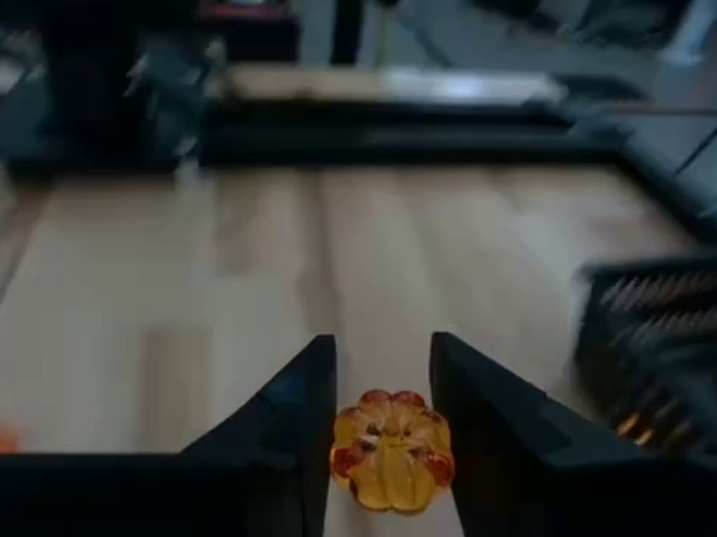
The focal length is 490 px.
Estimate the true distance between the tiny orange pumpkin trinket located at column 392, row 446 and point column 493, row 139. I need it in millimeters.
309mm
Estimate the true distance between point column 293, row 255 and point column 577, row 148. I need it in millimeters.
237mm
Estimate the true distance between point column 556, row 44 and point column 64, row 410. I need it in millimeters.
3831mm
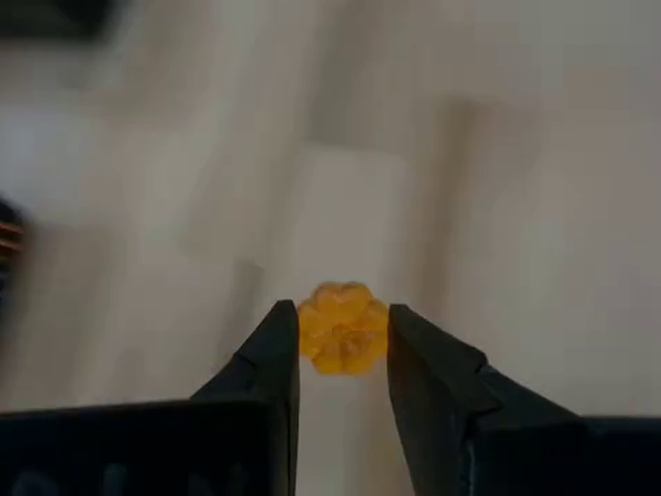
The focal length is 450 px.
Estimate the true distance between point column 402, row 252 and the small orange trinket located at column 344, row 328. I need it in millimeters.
62mm
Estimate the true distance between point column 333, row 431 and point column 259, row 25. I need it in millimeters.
173mm
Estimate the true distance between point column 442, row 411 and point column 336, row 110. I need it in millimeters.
135mm
